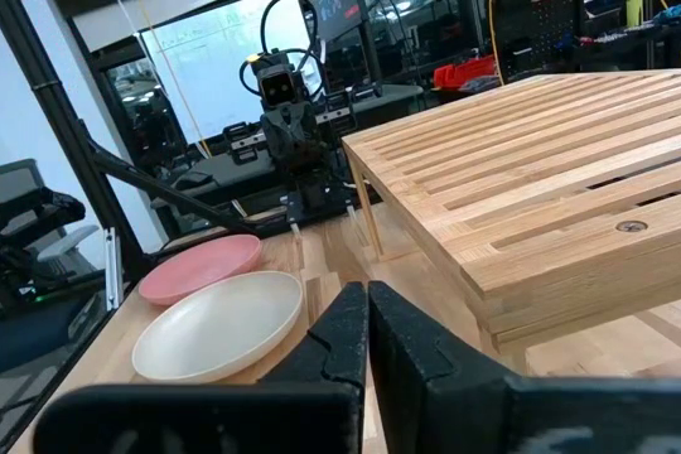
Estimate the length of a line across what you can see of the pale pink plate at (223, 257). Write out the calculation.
Actual size ≈ 20.8 cm
Edge pixels: (140, 293), (260, 242)
Size in the image = sqrt((260 - 140)^2 + (293 - 242)^2) = 130 px
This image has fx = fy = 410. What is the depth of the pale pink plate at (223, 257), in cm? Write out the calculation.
Depth = focal length * actual size / size in the image = 410 * 20.8 / 130 = 65.6 cm
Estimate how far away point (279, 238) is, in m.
0.751
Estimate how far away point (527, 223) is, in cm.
16.6
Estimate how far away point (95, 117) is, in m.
3.387
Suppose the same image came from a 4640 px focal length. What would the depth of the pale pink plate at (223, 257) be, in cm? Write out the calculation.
Depth = focal length * actual size / size in the image = 4640 * 20.8 / 130 = 742.4 cm
